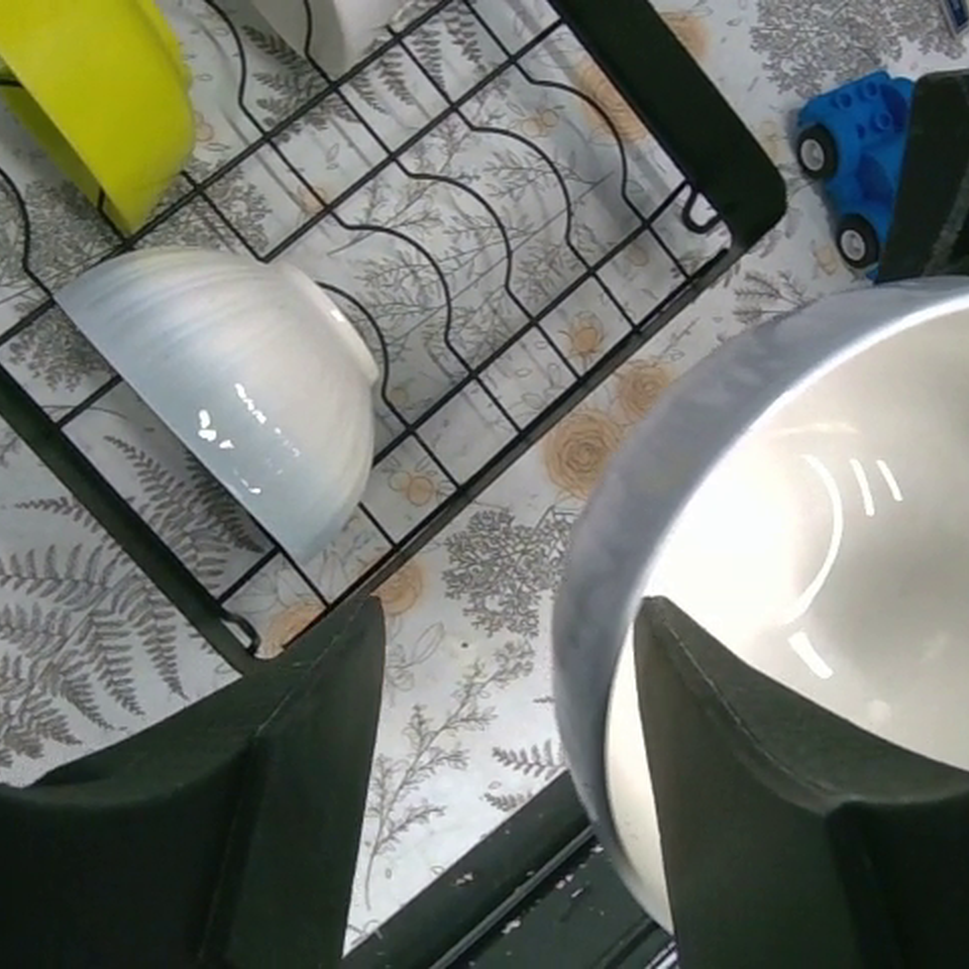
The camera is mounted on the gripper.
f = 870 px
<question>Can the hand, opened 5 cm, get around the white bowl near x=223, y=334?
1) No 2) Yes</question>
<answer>1</answer>
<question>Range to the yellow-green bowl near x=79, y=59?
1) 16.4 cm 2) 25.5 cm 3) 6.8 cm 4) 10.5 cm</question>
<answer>2</answer>
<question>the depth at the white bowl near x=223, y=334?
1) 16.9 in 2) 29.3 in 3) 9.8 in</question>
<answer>3</answer>
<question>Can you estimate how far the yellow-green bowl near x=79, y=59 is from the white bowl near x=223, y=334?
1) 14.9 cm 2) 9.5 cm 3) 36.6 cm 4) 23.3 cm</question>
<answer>2</answer>
